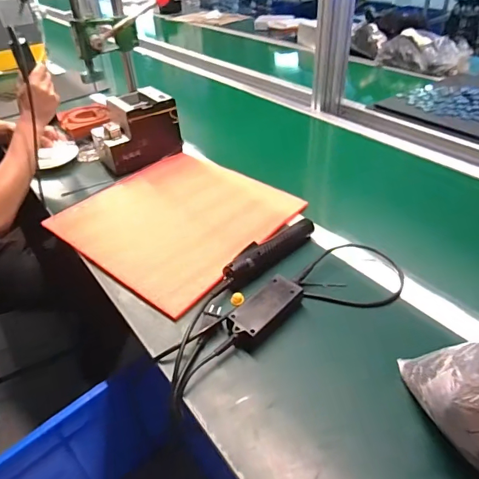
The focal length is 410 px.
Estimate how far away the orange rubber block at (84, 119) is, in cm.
112.7
